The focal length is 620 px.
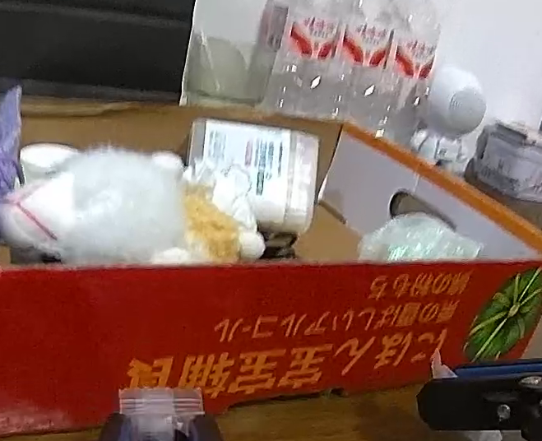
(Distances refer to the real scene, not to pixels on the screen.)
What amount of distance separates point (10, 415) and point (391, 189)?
31.4 cm

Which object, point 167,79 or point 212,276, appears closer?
point 212,276

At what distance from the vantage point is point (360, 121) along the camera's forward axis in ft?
2.127

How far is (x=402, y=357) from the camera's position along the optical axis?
26.8 centimetres

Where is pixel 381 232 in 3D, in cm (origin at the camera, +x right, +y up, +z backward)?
(6.1, -0.6, -33.5)

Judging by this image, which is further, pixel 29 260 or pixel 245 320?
pixel 245 320

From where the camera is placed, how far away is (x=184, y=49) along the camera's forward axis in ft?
1.573

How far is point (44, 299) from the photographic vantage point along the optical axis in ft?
0.557

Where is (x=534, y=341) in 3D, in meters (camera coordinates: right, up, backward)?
(0.173, -0.073, -0.367)

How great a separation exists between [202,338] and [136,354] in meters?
0.024

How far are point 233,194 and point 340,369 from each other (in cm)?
11.4

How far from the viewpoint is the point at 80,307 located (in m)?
0.177

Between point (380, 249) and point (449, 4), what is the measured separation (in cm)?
48.4

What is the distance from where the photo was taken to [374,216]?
0.445 m

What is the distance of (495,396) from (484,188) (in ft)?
1.936

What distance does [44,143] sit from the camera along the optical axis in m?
0.371

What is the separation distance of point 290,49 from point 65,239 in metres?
0.451

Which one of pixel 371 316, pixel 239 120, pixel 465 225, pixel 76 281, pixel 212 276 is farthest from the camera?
pixel 239 120

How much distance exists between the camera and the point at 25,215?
176 mm

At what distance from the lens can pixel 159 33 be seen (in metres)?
0.469

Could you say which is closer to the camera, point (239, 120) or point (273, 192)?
point (273, 192)

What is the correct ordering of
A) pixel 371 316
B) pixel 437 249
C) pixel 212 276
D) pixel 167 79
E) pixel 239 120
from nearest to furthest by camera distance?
pixel 212 276, pixel 371 316, pixel 437 249, pixel 239 120, pixel 167 79

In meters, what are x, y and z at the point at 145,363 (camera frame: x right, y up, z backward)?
(-0.042, -0.048, -0.200)
